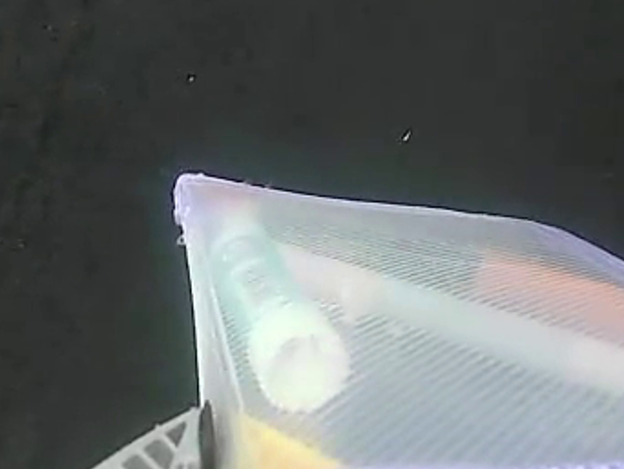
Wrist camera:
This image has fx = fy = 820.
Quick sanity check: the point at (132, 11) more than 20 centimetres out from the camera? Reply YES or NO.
YES
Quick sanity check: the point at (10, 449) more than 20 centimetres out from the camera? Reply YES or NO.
YES
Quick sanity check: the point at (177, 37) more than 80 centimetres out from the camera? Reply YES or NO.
NO
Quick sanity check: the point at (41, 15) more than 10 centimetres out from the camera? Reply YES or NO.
YES
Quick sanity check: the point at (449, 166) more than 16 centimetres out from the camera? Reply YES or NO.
YES
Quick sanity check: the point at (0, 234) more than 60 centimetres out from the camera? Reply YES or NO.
NO
